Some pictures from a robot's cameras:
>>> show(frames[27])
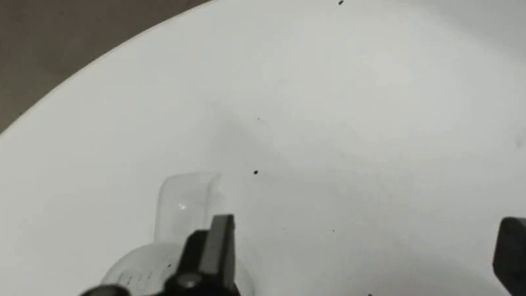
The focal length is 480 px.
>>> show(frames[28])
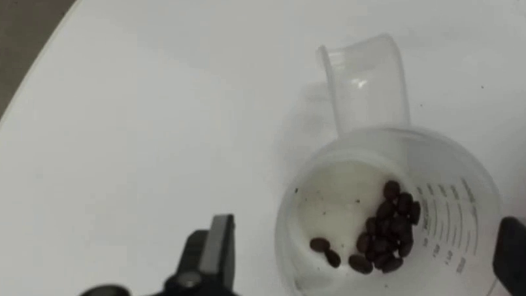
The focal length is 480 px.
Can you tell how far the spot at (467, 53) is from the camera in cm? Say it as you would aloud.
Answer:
twenty-six centimetres
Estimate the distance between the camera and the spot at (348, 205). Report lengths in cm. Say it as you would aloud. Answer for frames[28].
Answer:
twenty-six centimetres
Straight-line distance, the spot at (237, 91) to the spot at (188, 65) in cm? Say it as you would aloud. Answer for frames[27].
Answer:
four centimetres
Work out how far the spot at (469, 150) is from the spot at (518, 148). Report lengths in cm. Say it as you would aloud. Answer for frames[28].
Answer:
three centimetres
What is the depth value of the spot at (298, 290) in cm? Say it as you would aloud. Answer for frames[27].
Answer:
thirty-two centimetres
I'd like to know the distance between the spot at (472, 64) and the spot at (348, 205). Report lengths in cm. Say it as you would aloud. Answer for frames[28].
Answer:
ten centimetres
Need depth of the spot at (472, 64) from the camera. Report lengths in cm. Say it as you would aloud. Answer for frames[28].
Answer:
twenty-six centimetres
